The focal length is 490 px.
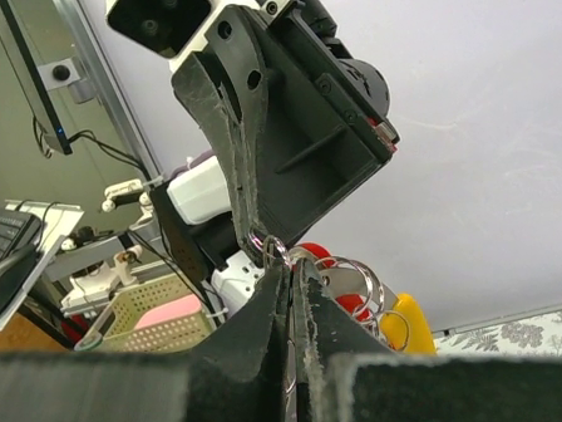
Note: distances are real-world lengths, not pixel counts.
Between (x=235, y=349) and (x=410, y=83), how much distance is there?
0.68 metres

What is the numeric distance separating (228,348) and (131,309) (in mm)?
1216

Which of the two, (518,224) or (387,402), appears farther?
(518,224)

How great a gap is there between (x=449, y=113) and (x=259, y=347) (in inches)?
27.36

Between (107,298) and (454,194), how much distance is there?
40.36 inches

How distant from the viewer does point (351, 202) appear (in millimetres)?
785

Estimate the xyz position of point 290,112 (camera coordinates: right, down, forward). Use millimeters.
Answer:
(4, -44, 221)

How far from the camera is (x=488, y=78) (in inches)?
26.85

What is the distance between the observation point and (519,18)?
64.6cm

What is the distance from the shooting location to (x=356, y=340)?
0.09 m

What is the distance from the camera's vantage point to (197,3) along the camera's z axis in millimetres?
247

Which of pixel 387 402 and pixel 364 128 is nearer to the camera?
pixel 387 402

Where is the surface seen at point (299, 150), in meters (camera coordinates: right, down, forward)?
(0.008, -0.026, 0.209)

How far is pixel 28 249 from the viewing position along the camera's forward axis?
2.098ft

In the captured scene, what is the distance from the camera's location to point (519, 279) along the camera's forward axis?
795mm

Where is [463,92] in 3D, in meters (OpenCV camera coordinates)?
(0.262, -0.170, 0.694)

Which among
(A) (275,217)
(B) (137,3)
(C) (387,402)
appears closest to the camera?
(C) (387,402)

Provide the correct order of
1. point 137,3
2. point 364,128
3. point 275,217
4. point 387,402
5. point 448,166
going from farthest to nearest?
point 448,166, point 137,3, point 364,128, point 275,217, point 387,402

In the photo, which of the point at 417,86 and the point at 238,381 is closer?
the point at 238,381

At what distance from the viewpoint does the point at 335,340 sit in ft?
0.28

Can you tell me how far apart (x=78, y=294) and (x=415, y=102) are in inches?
43.50

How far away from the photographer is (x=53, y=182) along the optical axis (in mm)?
2518

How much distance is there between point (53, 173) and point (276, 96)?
8.384 feet
